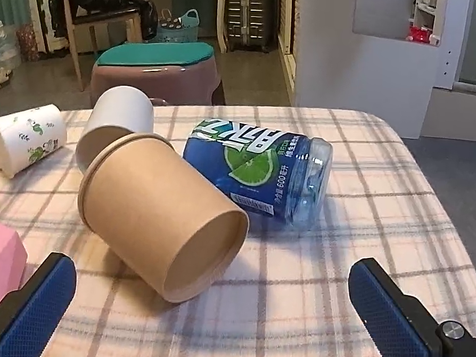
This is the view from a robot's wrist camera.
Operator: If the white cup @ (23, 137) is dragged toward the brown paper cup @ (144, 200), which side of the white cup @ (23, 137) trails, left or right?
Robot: left
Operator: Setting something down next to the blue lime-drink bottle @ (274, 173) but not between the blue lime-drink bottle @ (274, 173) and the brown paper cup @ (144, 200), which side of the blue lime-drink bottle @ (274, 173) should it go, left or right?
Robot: right
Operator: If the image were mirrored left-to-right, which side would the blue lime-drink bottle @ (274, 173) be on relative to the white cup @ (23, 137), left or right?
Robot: left
